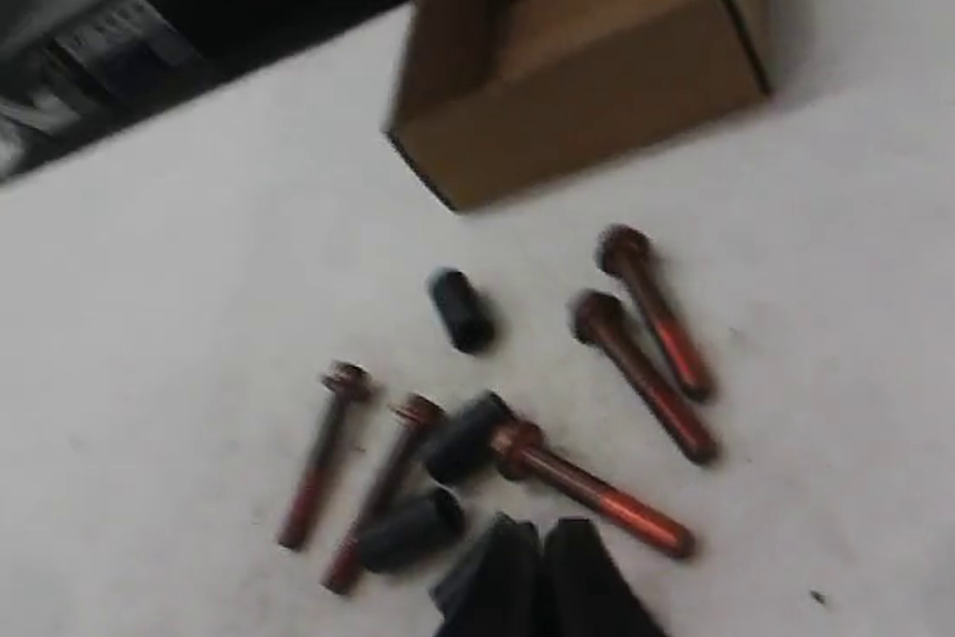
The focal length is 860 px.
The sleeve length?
The span of the sleeve along its longest direction is 0.039 m.

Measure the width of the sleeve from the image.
Measured across, the sleeve comes to 0.020 m.

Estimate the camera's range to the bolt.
In camera coordinates, the bolt has a depth of 0.261 m.

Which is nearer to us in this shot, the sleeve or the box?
Between the sleeve and the box, the one that comes first in depth is the sleeve.

